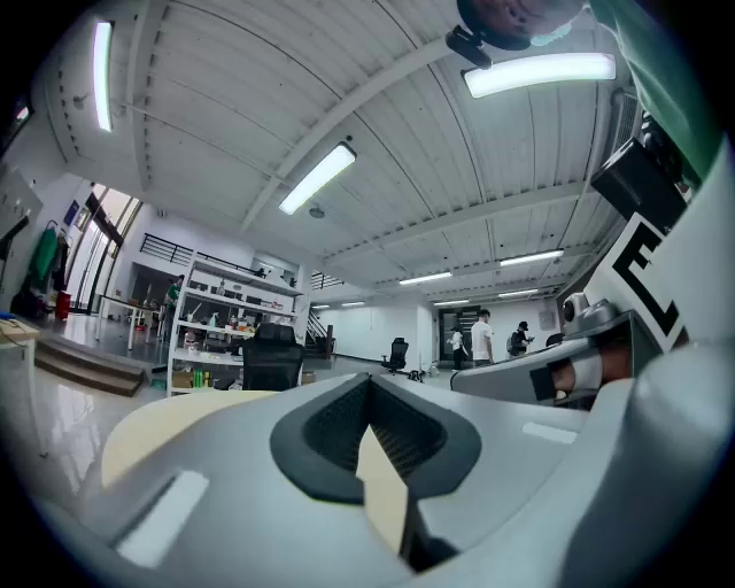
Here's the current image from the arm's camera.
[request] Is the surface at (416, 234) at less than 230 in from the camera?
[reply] yes
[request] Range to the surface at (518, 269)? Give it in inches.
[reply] The depth is 136.7 in.
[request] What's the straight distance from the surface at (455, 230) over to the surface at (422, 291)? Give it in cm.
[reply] I get 315.8 cm.
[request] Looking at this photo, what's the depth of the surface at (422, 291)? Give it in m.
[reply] 5.562 m or so.
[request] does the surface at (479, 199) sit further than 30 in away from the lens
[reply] yes
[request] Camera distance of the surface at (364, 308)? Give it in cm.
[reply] 590.5 cm or so.
